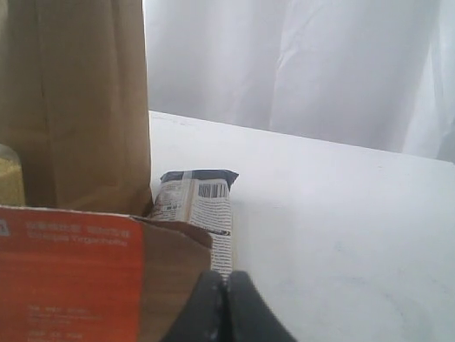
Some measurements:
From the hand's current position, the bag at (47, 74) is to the left.
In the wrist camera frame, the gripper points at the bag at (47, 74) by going up.
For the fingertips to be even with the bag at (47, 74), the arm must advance twenty-two centimetres.
